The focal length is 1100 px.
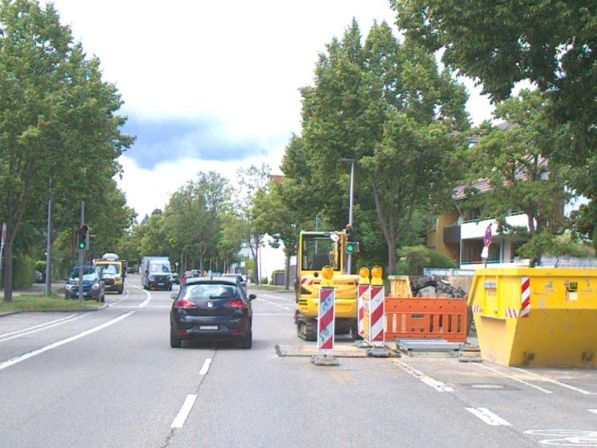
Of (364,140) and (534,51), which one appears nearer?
(534,51)

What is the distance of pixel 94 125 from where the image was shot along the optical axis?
41.2m

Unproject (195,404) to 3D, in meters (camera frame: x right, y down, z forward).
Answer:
(-1.25, 2.07, 13.12)

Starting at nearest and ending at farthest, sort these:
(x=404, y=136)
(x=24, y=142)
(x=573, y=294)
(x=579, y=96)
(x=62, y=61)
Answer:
(x=573, y=294), (x=579, y=96), (x=24, y=142), (x=62, y=61), (x=404, y=136)

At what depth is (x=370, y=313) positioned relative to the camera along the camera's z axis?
75.2 ft

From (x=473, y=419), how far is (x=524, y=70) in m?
12.9

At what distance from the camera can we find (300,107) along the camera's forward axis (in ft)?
168

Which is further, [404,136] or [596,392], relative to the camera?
[404,136]

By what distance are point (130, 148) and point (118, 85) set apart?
2665mm

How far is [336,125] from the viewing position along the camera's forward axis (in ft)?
163

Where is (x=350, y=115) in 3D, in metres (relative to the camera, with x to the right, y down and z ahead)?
(2.36, -4.71, 50.48)

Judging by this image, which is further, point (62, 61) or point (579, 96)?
point (62, 61)

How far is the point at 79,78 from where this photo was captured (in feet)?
140

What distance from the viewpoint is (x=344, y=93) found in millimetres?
48779

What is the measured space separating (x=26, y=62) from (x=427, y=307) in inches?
885

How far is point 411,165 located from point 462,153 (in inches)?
149

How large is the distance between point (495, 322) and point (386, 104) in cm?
2919

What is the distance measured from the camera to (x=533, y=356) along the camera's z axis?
63.4 feet

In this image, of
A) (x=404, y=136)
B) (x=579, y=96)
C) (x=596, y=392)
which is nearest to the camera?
(x=596, y=392)

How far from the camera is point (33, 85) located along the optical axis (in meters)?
43.0

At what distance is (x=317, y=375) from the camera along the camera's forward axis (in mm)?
16971

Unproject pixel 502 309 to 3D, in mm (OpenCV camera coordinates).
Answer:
(3655, 1480, 19857)

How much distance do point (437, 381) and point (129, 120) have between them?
2963 centimetres
